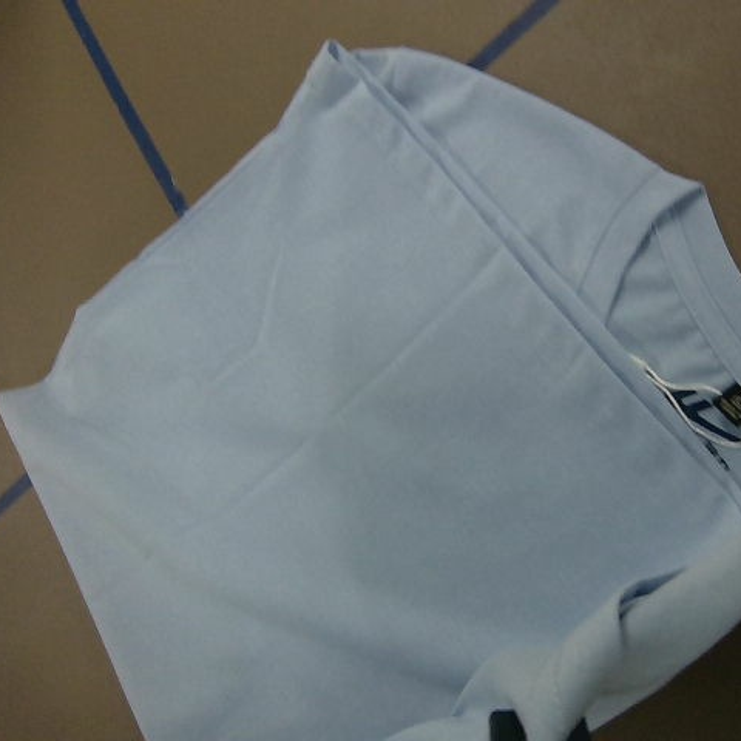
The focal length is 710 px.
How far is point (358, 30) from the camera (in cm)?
38.5
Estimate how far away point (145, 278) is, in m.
0.421
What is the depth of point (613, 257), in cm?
31.5
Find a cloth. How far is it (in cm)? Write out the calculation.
Position in the image: (368, 479)
Edges: (128, 697), (698, 184)
Size in pixels = sqrt((698 - 128)**2 + (697 - 184)**2) = 767 px
Physical size ~ 38.8 cm
Distance = focal length * physical size / size in pixels = 710 * 38.8 / 767 = 35.9 cm
